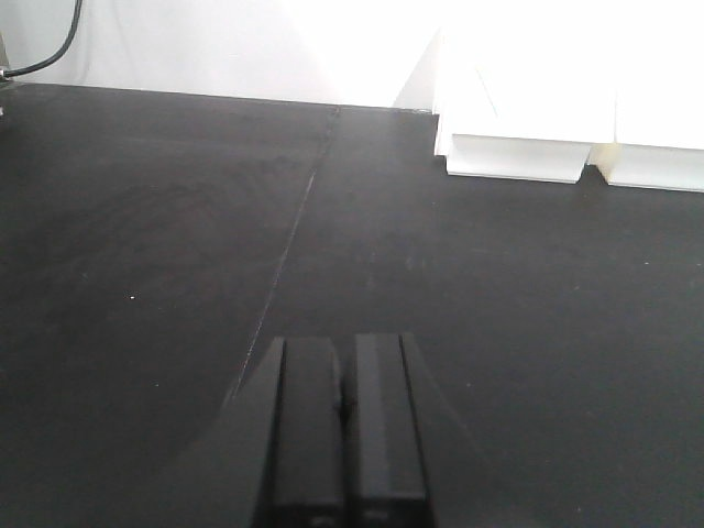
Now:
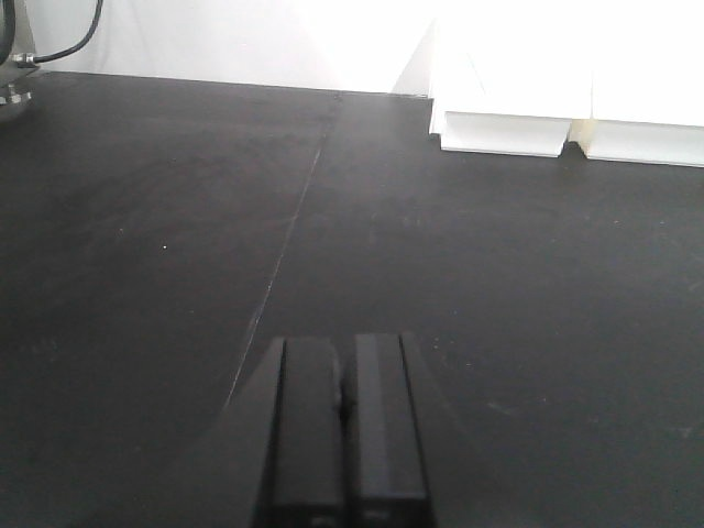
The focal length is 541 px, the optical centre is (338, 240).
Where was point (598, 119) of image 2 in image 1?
[623, 143]
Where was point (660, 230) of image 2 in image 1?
[696, 272]
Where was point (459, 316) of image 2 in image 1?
[471, 387]
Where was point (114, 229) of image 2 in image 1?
[78, 274]
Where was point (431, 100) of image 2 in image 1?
[436, 116]
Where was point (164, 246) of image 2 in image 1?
[131, 297]
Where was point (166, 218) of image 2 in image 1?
[138, 260]
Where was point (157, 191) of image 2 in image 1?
[131, 226]
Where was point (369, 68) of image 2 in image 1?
[368, 81]
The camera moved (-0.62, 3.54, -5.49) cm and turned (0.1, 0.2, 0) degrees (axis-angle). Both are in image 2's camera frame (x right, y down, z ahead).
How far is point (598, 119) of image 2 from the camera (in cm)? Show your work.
In image 1: (623, 143)
Lens distortion: small
With the camera's turn undone = (623, 143) rotated by (-0.1, -0.2, 0) degrees = (621, 144)
Shift in y = 144 − 119 = 25 px
Pixels from centre = 144 − 240 = -96 px
Depth = (focal length × move down − pixels from centre × move ahead) ÷ shift = (541 × 3.54 − (-96) × (-5.49)) ÷ 25 = (1915.14 − 527.04) ÷ 25 = 1388.1 ÷ 25 = 55.5 cm
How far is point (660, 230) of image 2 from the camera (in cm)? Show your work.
In image 1: (696, 272)
Lens distortion: small
With the camera's turn undone = (696, 272) rotated by (-0.1, -0.2, 0) degrees = (693, 273)
Shift in y = 273 − 230 = 43 px
Pixels from centre = 273 − 240 = 33 px
Depth = (focal length × move down − pixels from centre × move ahead) ÷ shift = (541 × 3.54 − 33 × (-5.49)) ÷ 43 = (1915.14 − (-181.17)) ÷ 43 = 2096.31 ÷ 43 = 48.8 cm
